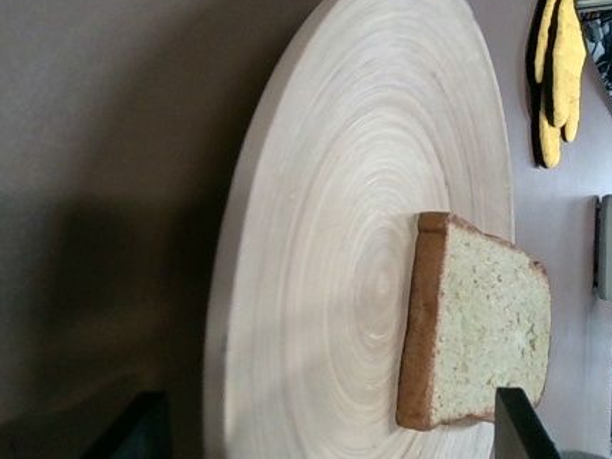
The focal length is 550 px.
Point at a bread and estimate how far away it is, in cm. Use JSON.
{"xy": [481, 305], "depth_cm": 32.6}
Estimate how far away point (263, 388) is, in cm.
17.3
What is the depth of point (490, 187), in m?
0.380
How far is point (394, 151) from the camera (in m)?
0.276
